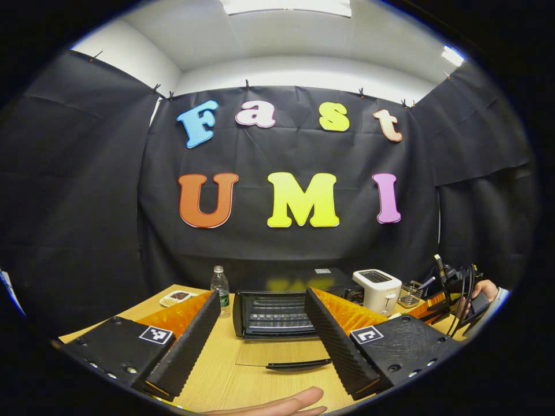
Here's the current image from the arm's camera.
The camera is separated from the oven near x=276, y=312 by 47.8 centimeters.
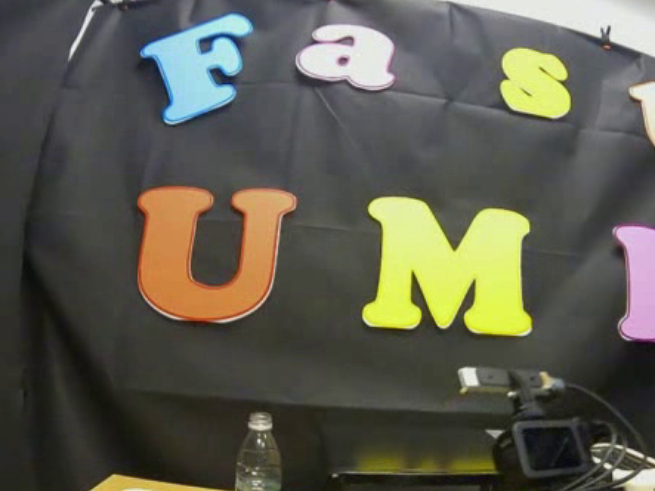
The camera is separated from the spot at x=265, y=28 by 102.5 centimeters.
